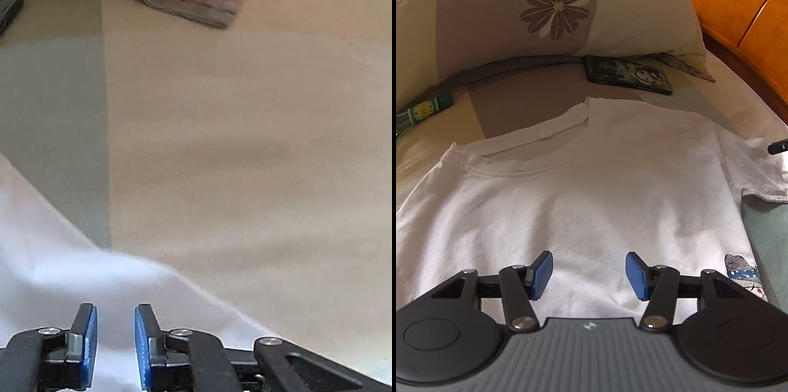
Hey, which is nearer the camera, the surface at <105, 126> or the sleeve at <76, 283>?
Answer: the sleeve at <76, 283>
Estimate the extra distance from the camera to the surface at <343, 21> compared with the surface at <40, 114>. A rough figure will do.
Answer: 8cm
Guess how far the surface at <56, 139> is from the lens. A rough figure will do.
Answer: 22cm
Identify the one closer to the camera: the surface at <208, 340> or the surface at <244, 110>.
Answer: the surface at <208, 340>
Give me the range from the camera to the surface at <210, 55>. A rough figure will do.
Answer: 27cm
